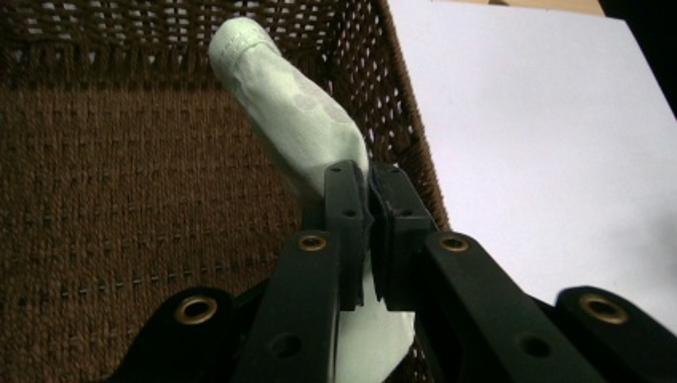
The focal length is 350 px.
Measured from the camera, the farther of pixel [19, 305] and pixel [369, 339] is pixel [19, 305].
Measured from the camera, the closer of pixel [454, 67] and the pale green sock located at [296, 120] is the pale green sock located at [296, 120].
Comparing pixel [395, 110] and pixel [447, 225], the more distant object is pixel [395, 110].
